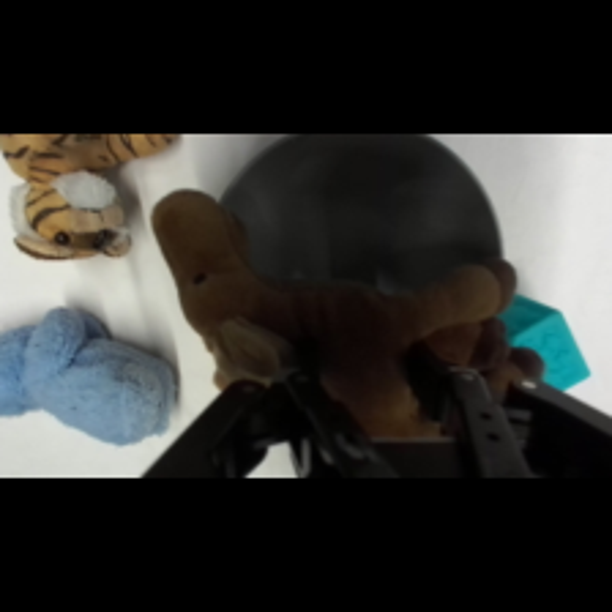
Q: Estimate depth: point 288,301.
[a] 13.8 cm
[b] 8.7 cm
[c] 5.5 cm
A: a
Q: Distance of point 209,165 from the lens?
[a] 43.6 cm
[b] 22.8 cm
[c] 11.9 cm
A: b
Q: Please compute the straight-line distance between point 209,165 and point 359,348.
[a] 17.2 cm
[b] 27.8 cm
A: a
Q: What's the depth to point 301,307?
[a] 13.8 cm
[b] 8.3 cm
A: a
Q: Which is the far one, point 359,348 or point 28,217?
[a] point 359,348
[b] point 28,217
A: b
